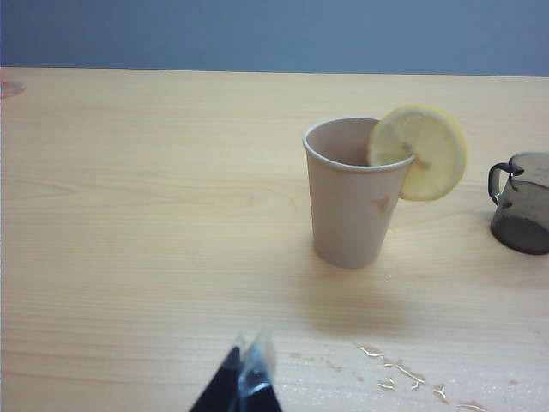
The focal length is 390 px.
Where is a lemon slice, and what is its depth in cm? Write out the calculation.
Pixel: (421, 151)
Endpoints: (385, 116), (454, 187)
Size in the image = √((454 − 385)² + (187 − 116)²) = 99 px
True size ≈ 6.0 cm
Distance = focal length × true size / size in the image = 390 × 6.0 / 99 = 23.6 cm
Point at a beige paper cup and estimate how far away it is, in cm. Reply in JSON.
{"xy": [352, 202], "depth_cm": 24.8}
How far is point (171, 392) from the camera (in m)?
0.215
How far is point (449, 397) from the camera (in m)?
0.212
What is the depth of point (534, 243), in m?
0.298
